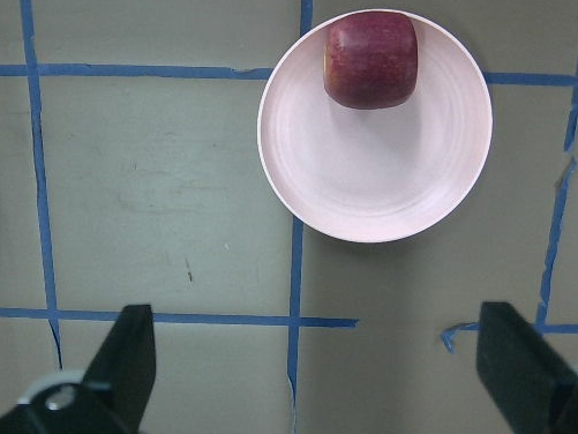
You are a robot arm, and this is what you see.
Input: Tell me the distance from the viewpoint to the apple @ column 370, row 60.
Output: approx. 38.7 cm
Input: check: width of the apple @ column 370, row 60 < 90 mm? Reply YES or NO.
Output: YES
